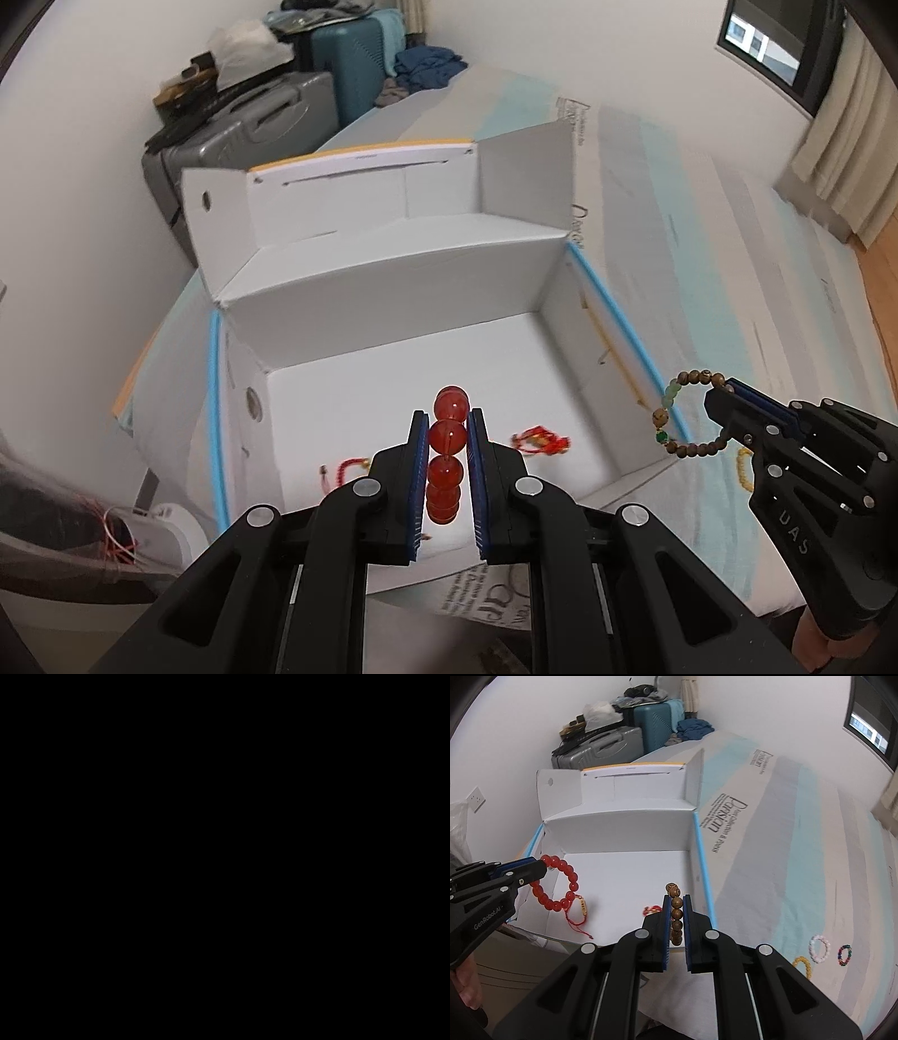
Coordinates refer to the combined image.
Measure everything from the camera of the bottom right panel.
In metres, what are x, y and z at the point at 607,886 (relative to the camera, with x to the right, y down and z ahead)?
(-0.152, 0.059, 0.344)

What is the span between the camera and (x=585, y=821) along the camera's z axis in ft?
1.013

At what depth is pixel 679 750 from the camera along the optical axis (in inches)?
30.48

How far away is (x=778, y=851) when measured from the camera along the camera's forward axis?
0.422 metres

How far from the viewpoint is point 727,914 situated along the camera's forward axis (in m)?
0.320

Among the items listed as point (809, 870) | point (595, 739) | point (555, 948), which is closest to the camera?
point (555, 948)

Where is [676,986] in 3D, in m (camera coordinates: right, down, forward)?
(-0.005, 0.225, 0.244)

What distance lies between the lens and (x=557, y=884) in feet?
1.103

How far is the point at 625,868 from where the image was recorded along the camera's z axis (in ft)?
1.217

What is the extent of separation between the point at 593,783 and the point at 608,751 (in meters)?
0.298

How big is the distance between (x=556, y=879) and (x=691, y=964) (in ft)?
1.349

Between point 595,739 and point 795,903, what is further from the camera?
point 595,739

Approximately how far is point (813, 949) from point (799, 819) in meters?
0.455

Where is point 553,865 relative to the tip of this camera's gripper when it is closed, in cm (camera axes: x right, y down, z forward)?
(-13.8, -2.9, 2.3)

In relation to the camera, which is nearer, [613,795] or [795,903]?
[795,903]

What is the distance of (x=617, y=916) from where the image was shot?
0.309m

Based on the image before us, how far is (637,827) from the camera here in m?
0.337

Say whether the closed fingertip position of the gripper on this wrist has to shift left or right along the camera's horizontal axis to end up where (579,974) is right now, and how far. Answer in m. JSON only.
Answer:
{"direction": "left", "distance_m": 0.037}

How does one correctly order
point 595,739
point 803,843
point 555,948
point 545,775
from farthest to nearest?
point 595,739 > point 803,843 > point 545,775 > point 555,948

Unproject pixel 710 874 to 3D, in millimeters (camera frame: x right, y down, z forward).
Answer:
(69, 35, 370)

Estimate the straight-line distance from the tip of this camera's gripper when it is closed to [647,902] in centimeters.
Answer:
21.4

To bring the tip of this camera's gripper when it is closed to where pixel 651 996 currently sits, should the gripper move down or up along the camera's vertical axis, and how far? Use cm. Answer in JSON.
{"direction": "down", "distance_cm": 21.1}

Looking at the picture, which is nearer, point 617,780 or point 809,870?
point 809,870

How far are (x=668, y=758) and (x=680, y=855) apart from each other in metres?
0.564

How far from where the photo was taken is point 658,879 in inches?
14.15

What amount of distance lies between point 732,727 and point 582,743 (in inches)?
36.36

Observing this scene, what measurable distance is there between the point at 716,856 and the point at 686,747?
0.735 m
